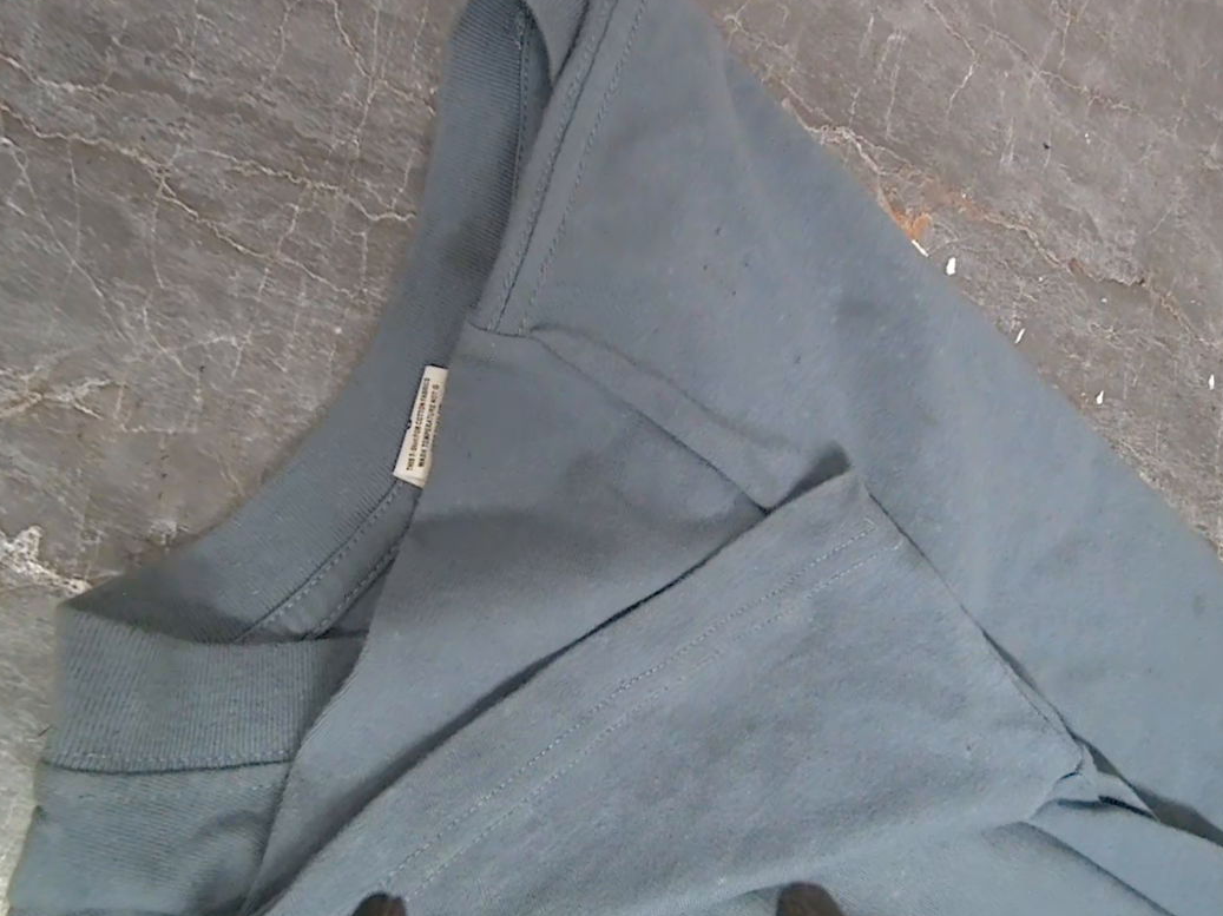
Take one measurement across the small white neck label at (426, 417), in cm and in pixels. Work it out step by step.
Actual size ≈ 2.8 cm
Edge pixels: (407, 483), (442, 366)
Size in the image = √((442 - 407)² + (483 - 366)²) = 122 px
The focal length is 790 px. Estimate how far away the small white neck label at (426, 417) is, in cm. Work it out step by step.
Depth = focal length · actual size / size in the image = 790 · 2.8 / 122 = 18.1 cm
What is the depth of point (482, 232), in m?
0.20
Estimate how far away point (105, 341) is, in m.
0.17
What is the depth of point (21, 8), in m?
0.17
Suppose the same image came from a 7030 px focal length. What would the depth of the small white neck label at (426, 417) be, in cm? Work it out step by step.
Depth = focal length · actual size / size in the image = 7030 · 2.8 / 122 = 161.3 cm
